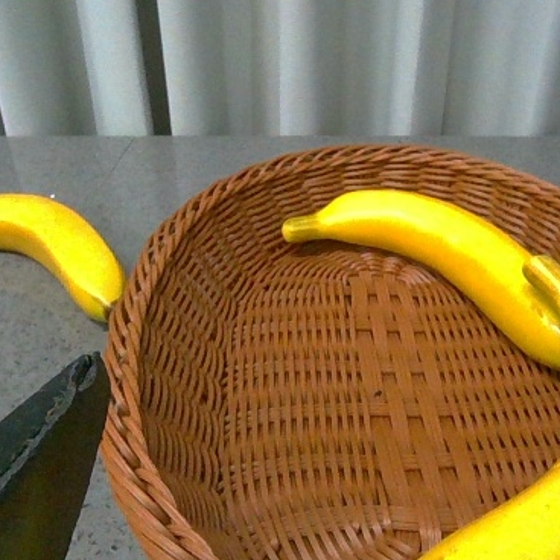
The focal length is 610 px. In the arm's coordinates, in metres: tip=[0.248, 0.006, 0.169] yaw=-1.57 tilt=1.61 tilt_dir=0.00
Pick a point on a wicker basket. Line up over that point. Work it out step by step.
Wicker basket: at (323, 411)
Going straight down, the gripper lands: below the image
Gap right in the image ≈ 0.006 m
Gap up in the image ≈ 0.133 m
Image right, in the arm's axes = (cos(yaw), sin(yaw)) = (cos(-1.57), sin(-1.57)) = (0.001, -1.000)
Image up, in the arm's axes = (-sin(yaw), cos(yaw)) = (1.000, 0.001)
Move = gap right * image right + gap up * image up = 0.006 * (0.001, -1.000) + 0.133 * (1.000, 0.001) = (0.133, -0.006) m
Goal = tip + move = (0.248, 0.006) + (0.133, -0.006) = (0.381, 0.000) m
Distance to move = sqrt(0.133^2 + (-0.006)^2) = 0.133 m
Lined up already (within 0.02 m)? 0.133 >= 0.02, so no
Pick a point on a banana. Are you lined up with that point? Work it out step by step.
Banana: at (32, 225)
Going straight down, the gripper lands: below the image
Gap right in the image ≈ -0.177 m
Gap up in the image ≈ 0.273 m
Image right, in the arm's axes = (cos(yaw), sin(yaw)) = (cos(-1.57), sin(-1.57)) = (0.001, -1.000)
Image up, in the arm's axes = (-sin(yaw), cos(yaw)) = (1.000, 0.001)
Move = gap right * image right + gap up * image up = -0.177 * (0.001, -1.000) + 0.273 * (1.000, 0.001) = (0.273, 0.177) m
Goal = tip + move = (0.248, 0.006) + (0.273, 0.177) = (0.521, 0.183) m
Distance to move = sqrt(0.273^2 + 0.177^2) = 0.325 m
Lined up (within 0.02 m)? 0.325 >= 0.02, so no
